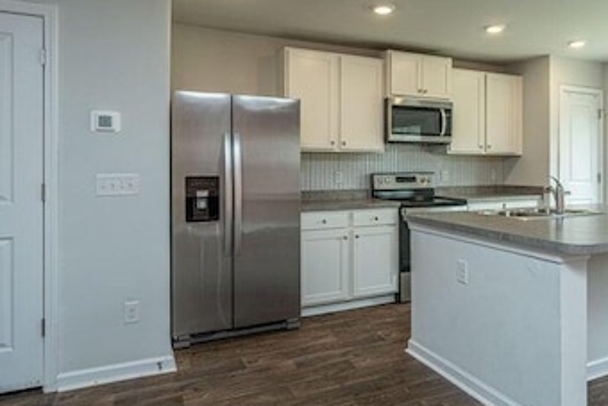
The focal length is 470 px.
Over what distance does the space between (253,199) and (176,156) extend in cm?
59

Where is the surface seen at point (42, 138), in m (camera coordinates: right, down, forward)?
(-1.37, -0.36, 2.73)

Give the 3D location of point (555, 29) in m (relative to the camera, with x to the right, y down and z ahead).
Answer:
(2.13, -1.47, 3.64)

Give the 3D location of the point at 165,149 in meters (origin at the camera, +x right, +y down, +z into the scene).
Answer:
(-0.80, -0.33, 2.95)

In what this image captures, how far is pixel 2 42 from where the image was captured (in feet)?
8.64

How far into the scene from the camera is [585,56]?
4525mm

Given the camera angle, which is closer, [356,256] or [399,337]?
[399,337]

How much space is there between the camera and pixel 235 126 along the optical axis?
3.31 meters

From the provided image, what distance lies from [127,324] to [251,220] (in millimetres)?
978

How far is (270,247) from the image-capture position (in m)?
3.50

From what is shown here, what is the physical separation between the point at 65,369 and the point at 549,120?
4.56m

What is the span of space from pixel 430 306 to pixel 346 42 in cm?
263

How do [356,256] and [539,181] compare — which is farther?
[539,181]

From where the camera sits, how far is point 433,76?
4.41 metres

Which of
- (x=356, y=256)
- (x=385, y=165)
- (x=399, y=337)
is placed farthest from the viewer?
(x=385, y=165)

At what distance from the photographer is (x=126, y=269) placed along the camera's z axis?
9.63ft

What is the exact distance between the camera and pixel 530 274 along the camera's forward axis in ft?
6.78

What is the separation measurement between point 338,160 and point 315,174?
0.28 meters

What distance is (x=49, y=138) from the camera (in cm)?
274

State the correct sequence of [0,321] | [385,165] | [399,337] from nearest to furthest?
[0,321], [399,337], [385,165]

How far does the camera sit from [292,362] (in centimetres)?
304

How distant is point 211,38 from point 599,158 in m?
4.24
